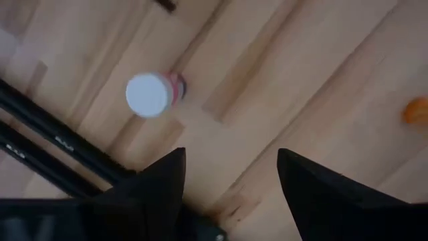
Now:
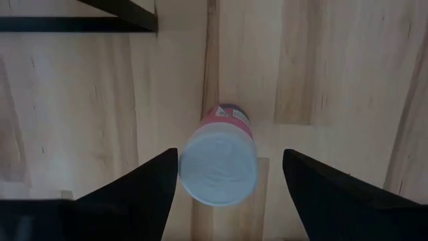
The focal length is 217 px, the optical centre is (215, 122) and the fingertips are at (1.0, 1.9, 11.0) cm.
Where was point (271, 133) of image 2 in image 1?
[196, 112]
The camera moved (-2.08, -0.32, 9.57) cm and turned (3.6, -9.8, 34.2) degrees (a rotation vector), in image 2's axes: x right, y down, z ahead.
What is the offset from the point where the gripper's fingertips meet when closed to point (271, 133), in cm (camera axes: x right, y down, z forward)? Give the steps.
In image 1: (196, 112)
Lens distortion: small
Without the rotation = (196, 112) rotated by (-3.6, 9.8, -34.2) degrees = (233, 126)
Disparity in x = 233 - 271 = -38 px
Pixels from centre = 233 - 215 = 18 px
Depth = (focal length * move right - pixels from centre * move ahead) / disparity = (217 * (-2.08) - 18 * 9.57) / (-38) = (-451.36 - 172.26) / (-38) = -623.62 / (-38) = 16.4 cm
Right of the camera = (x - centre x) * depth / focal length = (271 - 215) * 16.4 / 217 = 4.2 cm
Down from the camera = (y - centre y) * depth / focal length = (133 - 122) * 16.4 / 217 = 0.8 cm
Offset = (right, down, depth) - fingertips = (4.2, 0.8, 16.4) - (1.0, 1.9, 11.0) = (3.2, -1.1, 5.4) cm
Would closing now pinch that exact spot? no
